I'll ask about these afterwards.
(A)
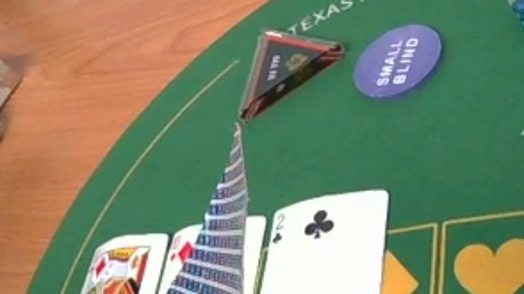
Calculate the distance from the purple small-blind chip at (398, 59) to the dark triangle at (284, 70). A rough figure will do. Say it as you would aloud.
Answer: seven centimetres
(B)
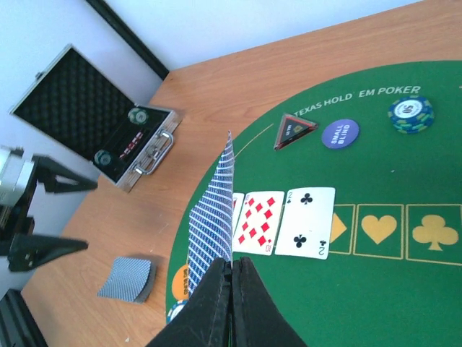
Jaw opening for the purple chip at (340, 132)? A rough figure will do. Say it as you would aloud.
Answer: five centimetres
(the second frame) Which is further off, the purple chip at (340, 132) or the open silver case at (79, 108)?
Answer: the open silver case
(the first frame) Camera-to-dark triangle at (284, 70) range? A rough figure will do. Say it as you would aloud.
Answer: forty centimetres
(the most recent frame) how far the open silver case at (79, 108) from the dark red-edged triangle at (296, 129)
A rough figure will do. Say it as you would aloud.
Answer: fifty-five centimetres
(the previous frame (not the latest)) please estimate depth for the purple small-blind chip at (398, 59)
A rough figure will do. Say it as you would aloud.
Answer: thirty-five centimetres
